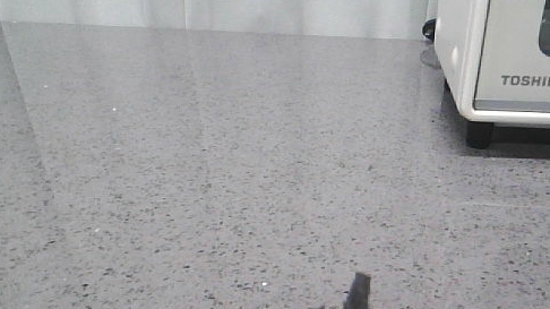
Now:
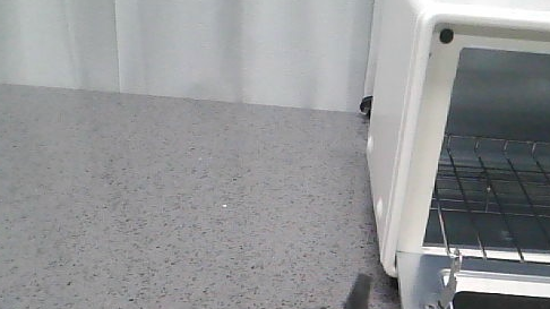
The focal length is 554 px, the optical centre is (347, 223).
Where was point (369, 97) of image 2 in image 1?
[432, 20]
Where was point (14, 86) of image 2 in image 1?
[87, 30]
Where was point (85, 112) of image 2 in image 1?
[153, 44]
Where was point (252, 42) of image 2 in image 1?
out of view
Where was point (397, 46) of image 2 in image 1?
out of view
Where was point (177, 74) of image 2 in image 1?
[239, 9]
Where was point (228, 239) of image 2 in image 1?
[296, 117]
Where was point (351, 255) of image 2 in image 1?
[423, 127]
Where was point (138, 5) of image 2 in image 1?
out of view
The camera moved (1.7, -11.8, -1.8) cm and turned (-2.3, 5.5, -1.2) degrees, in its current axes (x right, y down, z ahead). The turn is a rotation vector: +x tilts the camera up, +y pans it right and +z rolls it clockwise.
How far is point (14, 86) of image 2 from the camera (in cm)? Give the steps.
In image 1: (87, 30)
Lens distortion: small
Corrected for the turn = (87, 30) rotated by (2.3, -5.5, 1.2) degrees = (19, -13)
Parallax in y = -13 − 86 = -99 px
Pixels from centre = -13 − 223 = -236 px
Depth = (focal length × move down − pixels from centre × move ahead) / parallax = (554 × (-11.8) − (-236) × (-1.8)) / (-99) = (-6537.2 − 424.8) / (-99) = -6962 / (-99) = 70.3 cm
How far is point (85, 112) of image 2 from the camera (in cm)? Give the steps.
In image 1: (153, 44)
Lens distortion: small
Corrected for the turn = (153, 44) rotated by (2.3, -5.5, 1.2) degrees = (92, 7)
Parallax in y = 7 − 112 = -105 px
Pixels from centre = 7 − 223 = -216 px
Depth = (focal length × move down − pixels from centre × move ahead) / parallax = (554 × (-11.8) − (-216) × (-1.8)) / (-105) = (-6537.2 − 388.8) / (-105) = -6926 / (-105) = 66.0 cm
